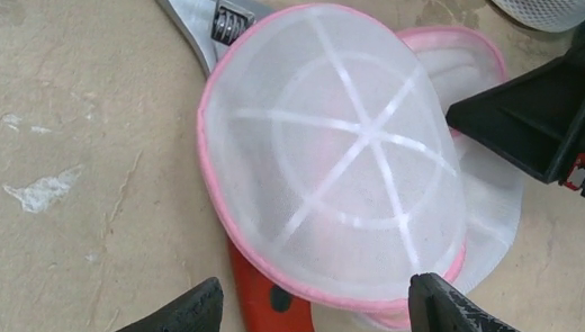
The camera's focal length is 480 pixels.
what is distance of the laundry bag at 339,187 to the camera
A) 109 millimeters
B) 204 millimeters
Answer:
B
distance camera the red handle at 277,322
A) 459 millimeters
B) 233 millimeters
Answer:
B
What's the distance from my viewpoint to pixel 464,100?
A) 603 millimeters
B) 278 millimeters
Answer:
B
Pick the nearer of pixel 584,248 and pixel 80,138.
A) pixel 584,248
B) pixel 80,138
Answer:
B
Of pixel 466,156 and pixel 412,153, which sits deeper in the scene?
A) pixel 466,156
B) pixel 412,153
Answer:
A
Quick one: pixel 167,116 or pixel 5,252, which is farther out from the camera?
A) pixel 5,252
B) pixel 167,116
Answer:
B
